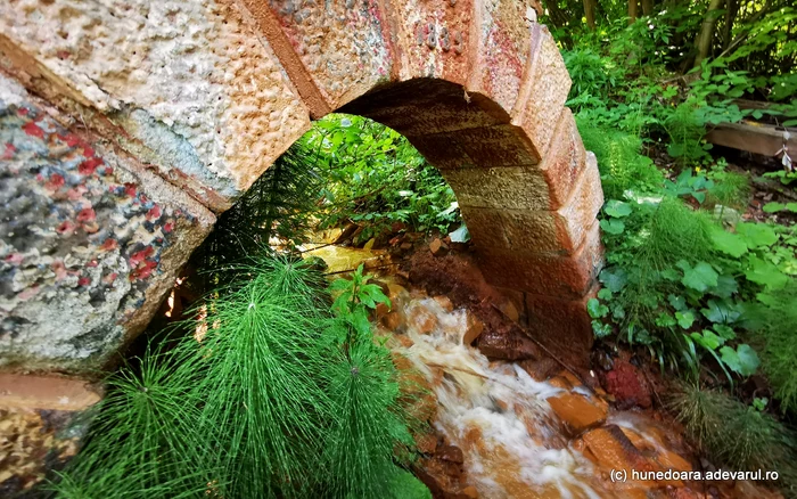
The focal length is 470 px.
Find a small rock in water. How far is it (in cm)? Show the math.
Pixel: (578, 411)
Edge pixels: (548, 402), (605, 418)
Apparent span = sqrt((605 - 548)**2 + (418 - 402)**2) = 59 px
True span ~ 17.3 cm
Depth = focal length * true span / apparent span = 470 * 17.3 / 59 = 137.8 cm
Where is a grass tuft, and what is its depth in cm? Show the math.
Pixel: (733, 431)
Edge pixels: (673, 398), (794, 469)
Apparent span = sqrt((794 - 673)**2 + (469 - 398)**2) = 140 px
True span ~ 36.0 cm
Depth = focal length * true span / apparent span = 470 * 36.0 / 140 = 120.9 cm
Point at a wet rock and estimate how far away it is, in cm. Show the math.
Pixel: (615, 450)
Edge pixels: (585, 433), (651, 471)
Apparent span = sqrt((651 - 585)**2 + (471 - 433)**2) = 76 px
True span ~ 20.4 cm
Depth = focal length * true span / apparent span = 470 * 20.4 / 76 = 126.2 cm
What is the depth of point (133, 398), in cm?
61.1
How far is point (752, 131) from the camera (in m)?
1.675
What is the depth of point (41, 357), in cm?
53.9
